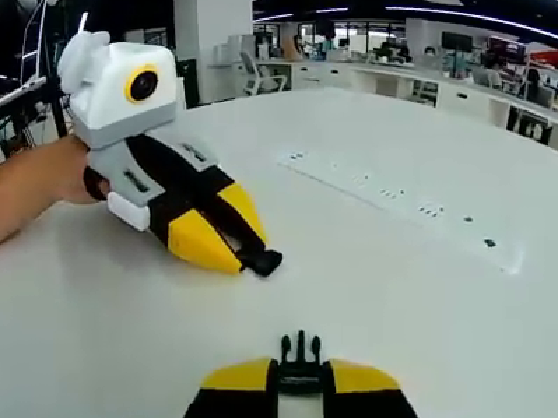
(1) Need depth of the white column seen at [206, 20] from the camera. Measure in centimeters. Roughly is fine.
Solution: 379 centimeters
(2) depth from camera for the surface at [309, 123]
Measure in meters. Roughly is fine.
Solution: 0.49 meters
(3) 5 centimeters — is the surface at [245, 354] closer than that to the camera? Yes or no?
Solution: No
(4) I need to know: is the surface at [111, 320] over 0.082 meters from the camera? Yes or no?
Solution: Yes
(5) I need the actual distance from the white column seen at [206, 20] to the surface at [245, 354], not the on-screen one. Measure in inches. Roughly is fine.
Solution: 192 inches
